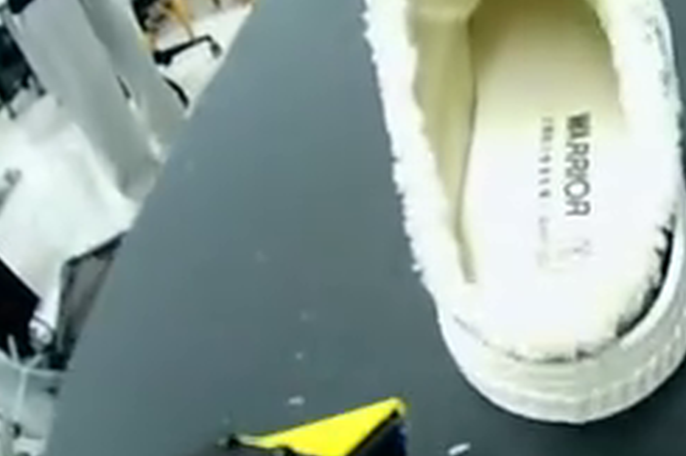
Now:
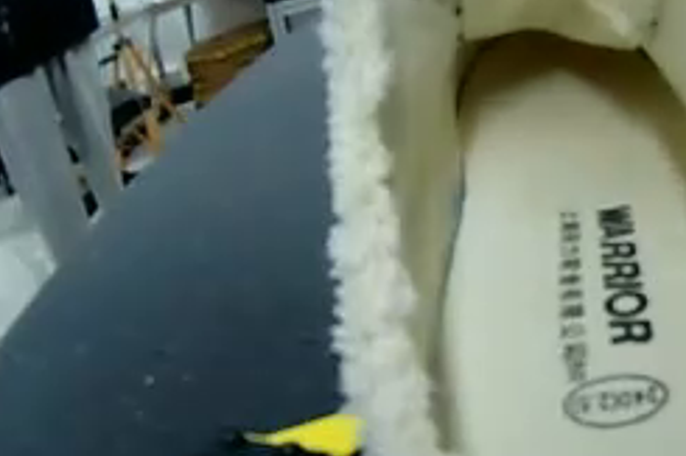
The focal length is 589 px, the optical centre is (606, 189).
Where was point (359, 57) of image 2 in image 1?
[396, 51]
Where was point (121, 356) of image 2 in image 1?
[231, 244]
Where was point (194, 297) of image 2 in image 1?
[280, 191]
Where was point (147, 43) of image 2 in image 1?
out of view
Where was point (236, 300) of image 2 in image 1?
[313, 189]
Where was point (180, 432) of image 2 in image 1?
[287, 291]
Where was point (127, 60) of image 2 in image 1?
out of view
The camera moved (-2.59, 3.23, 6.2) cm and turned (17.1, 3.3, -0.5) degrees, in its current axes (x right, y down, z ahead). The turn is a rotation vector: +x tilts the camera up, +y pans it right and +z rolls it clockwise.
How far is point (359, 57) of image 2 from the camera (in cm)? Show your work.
Same point in image 1: (396, 51)
Lens distortion: too large to triangulate
Depth by eye ≈ 10.1 cm
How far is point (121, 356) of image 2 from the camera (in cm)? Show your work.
Same point in image 1: (231, 244)
Lens distortion: too large to triangulate
Depth by eye ≈ 13.3 cm
